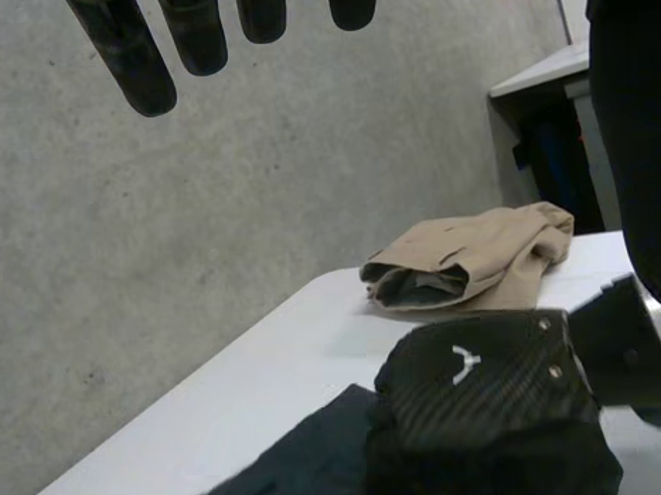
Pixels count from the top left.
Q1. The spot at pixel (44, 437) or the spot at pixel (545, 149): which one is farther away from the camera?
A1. the spot at pixel (545, 149)

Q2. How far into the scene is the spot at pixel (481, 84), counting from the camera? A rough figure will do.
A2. approximately 168 cm

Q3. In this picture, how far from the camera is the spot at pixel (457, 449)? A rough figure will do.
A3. approximately 25 cm

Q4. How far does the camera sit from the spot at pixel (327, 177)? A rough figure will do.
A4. approximately 108 cm

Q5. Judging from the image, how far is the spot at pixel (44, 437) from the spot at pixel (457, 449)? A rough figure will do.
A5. approximately 57 cm

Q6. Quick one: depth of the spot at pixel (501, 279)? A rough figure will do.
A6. approximately 59 cm

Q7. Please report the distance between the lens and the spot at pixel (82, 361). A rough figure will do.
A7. approximately 69 cm

